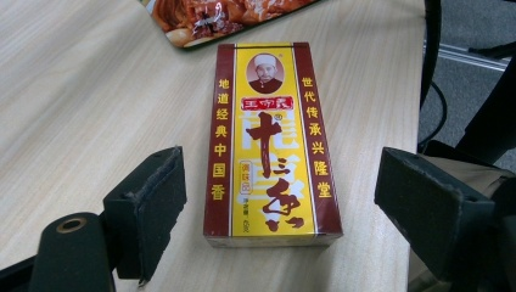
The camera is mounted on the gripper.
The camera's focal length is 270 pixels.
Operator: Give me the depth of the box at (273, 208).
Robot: Around 113 mm
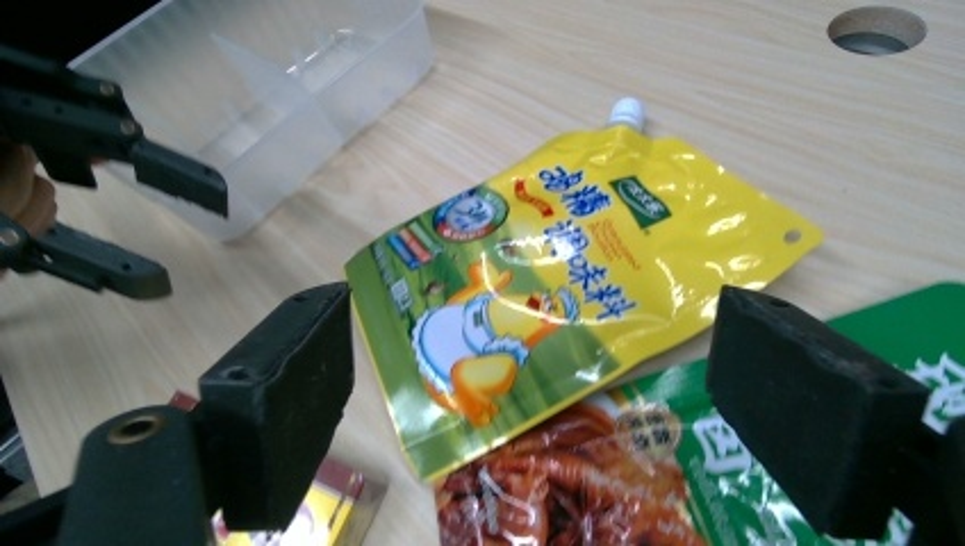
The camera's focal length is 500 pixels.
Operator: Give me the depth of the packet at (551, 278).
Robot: Around 236 mm
